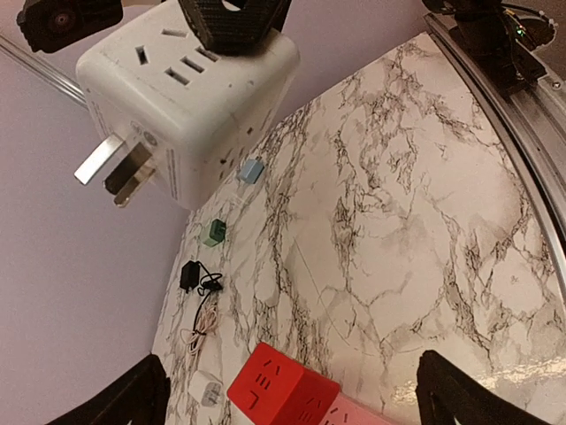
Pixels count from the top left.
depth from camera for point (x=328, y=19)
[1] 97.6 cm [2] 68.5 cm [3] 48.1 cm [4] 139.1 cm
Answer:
3
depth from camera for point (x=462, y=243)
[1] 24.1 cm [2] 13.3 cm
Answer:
1
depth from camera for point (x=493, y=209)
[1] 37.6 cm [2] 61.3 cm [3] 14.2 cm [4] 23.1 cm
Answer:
4
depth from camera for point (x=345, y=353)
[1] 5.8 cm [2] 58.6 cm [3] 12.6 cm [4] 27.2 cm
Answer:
4
